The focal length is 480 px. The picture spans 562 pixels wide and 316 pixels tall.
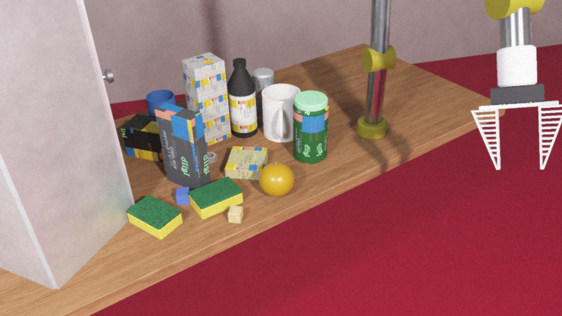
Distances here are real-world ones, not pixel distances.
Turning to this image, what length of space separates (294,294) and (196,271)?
0.438 m

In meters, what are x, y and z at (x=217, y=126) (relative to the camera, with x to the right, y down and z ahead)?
(-0.149, -0.075, 1.136)

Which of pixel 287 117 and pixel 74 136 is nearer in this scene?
pixel 74 136

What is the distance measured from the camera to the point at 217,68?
1062mm

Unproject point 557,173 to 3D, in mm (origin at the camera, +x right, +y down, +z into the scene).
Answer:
(1482, 86, 2580)

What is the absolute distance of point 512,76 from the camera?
679 millimetres

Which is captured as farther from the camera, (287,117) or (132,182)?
(287,117)

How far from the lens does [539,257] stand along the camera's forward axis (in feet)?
6.879

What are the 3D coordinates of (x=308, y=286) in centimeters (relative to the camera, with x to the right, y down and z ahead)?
(11.5, 53.0, 199.2)

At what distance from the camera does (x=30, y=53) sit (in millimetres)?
652

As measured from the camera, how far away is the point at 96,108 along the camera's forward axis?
790mm

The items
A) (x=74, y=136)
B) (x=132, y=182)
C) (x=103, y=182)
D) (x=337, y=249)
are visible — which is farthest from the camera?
(x=337, y=249)

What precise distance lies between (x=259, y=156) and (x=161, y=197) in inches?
8.96

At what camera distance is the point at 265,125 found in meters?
1.155

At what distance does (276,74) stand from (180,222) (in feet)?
2.249

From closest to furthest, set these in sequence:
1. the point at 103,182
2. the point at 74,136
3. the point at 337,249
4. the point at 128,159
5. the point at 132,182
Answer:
the point at 74,136
the point at 103,182
the point at 132,182
the point at 128,159
the point at 337,249

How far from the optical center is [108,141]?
832 millimetres

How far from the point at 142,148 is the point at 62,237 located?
345 millimetres

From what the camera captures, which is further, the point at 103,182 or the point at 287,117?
the point at 287,117

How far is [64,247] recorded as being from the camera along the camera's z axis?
793mm

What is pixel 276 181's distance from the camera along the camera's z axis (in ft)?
3.104

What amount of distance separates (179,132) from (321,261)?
132.6 centimetres

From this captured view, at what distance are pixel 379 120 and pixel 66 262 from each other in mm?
728
